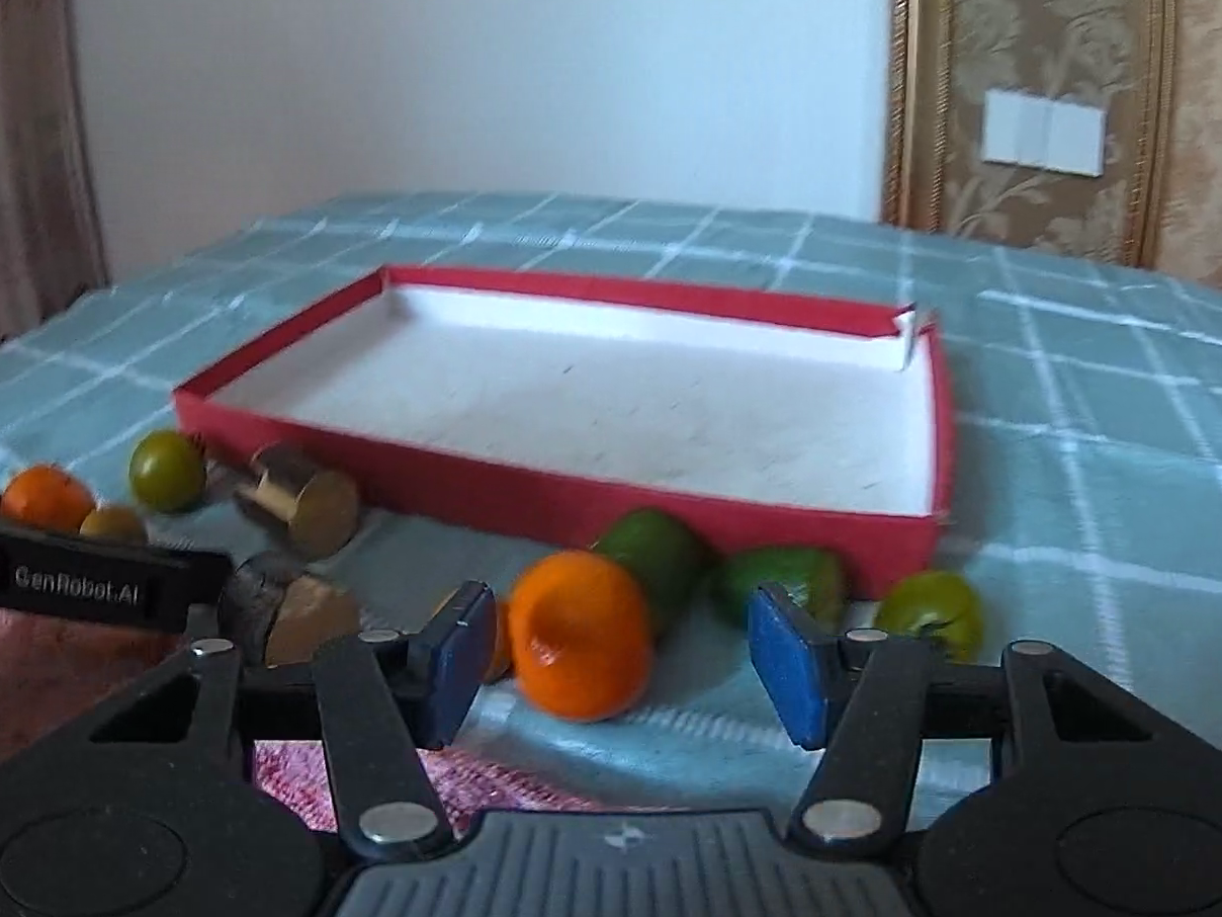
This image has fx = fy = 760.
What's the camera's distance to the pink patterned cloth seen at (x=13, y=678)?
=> 163mm.
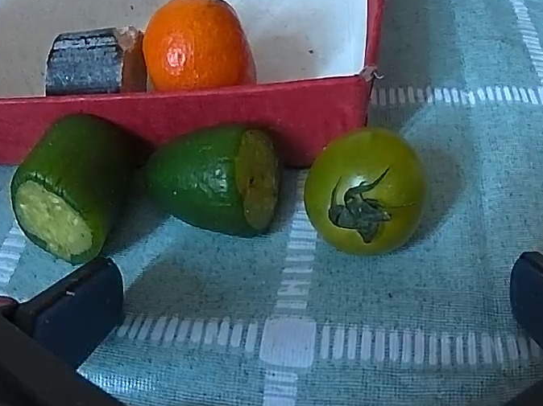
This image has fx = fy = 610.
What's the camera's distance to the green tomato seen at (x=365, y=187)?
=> 147mm.
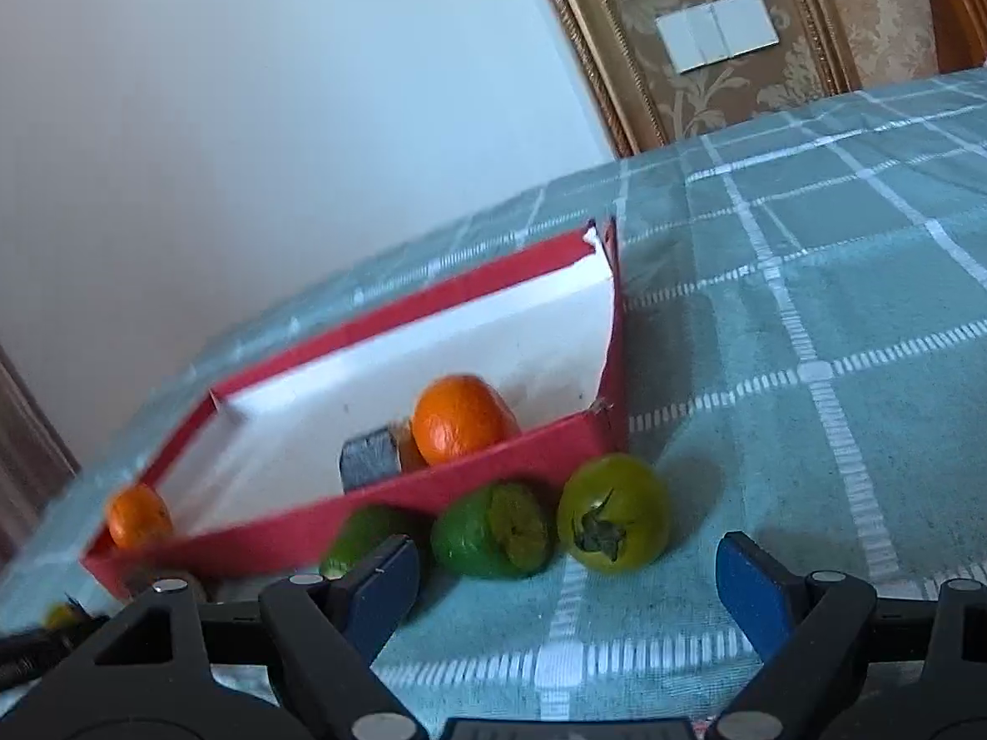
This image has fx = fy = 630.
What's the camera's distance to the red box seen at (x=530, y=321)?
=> 347mm.
